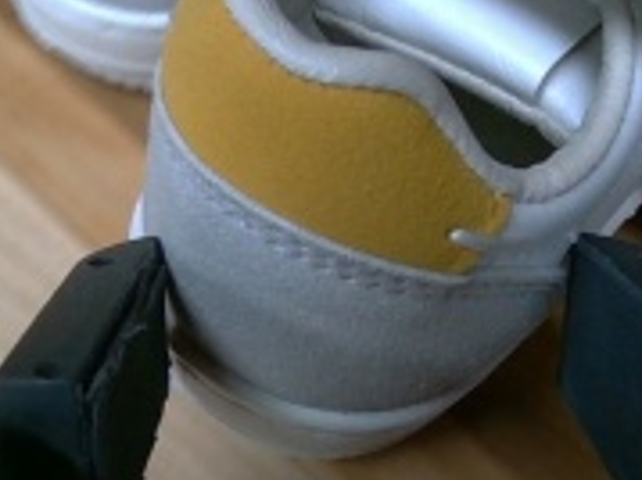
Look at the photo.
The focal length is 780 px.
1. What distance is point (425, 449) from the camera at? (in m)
0.137m or so.
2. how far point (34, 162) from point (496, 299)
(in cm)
It comes to 10.5cm.
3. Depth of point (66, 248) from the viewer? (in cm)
I'd estimate 14.9cm.
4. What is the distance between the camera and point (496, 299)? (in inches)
That's 3.6in.
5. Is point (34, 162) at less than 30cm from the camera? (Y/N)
Y.
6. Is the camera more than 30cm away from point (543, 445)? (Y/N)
N.
